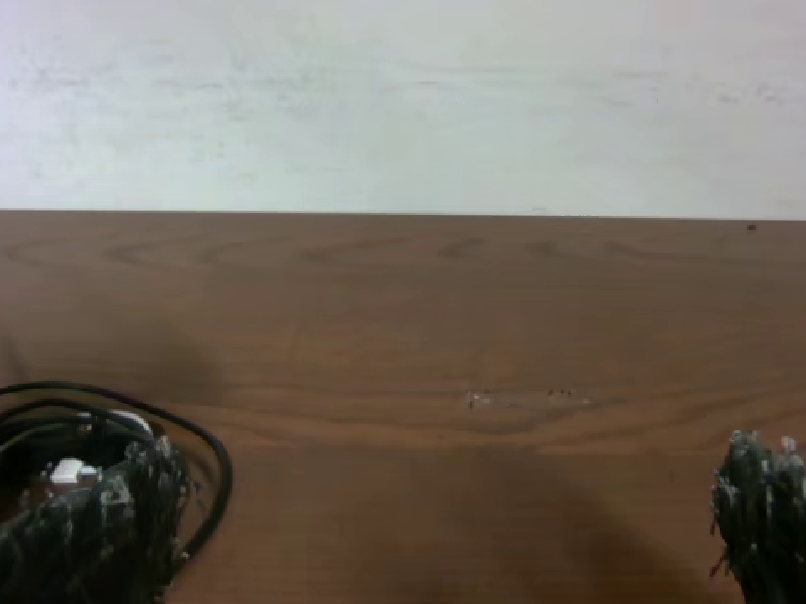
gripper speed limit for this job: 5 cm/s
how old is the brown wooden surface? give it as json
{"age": null, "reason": "can't tell from the photo"}
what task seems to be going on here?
no clear task, nothing is being held
In order to align with the spot seen at (2,411), should the arm translate left or right?
left
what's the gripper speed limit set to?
5 cm/s
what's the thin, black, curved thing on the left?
a black cable
Distance from the jaw tips to the spot seen at (2,411) along the approach axis? Answer in cm. Number only.
21.0
